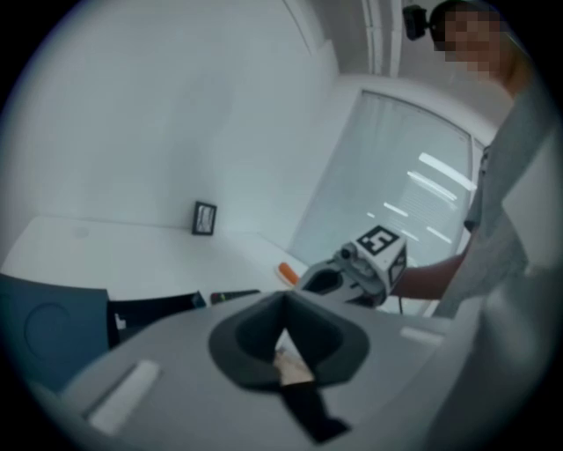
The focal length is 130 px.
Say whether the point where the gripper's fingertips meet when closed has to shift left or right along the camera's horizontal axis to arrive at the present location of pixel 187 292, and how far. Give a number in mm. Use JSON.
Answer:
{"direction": "left", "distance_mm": 249}

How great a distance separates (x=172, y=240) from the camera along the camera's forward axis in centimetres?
42.1

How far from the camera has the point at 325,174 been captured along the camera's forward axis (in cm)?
90.5

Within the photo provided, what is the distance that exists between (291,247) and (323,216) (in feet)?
1.063

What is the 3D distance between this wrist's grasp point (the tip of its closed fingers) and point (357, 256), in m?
0.131

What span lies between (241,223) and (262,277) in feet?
1.444

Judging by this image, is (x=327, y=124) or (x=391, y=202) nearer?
(x=391, y=202)

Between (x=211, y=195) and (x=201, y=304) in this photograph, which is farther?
(x=211, y=195)

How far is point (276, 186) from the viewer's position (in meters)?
0.957

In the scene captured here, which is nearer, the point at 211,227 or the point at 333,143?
the point at 211,227

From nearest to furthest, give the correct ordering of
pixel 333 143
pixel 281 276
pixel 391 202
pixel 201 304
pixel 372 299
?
pixel 372 299 < pixel 201 304 < pixel 281 276 < pixel 391 202 < pixel 333 143

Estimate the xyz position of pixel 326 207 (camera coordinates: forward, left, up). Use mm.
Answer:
(895, -301, 121)

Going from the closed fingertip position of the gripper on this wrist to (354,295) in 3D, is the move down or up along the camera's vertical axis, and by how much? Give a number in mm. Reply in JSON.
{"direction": "down", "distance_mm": 40}

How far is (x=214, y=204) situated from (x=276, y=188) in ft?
1.590

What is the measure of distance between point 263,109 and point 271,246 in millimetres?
841

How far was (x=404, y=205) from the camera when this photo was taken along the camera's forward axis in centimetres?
68.7

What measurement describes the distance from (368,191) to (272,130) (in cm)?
72.4

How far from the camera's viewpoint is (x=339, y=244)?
844mm

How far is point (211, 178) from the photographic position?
1.815 feet

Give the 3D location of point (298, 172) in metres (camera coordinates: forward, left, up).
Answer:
(0.971, -0.114, 0.403)

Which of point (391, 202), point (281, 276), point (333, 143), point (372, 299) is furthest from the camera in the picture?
point (333, 143)

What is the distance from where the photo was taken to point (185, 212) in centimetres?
51.7

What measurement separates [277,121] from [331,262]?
0.839m

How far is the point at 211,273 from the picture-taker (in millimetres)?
384

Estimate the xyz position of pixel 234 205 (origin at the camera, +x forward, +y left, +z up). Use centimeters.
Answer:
(73.4, 28.4, 11.0)

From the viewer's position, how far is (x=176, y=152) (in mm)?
382

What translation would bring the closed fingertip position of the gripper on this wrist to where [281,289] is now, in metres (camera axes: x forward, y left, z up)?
(0.379, 0.015, -0.200)
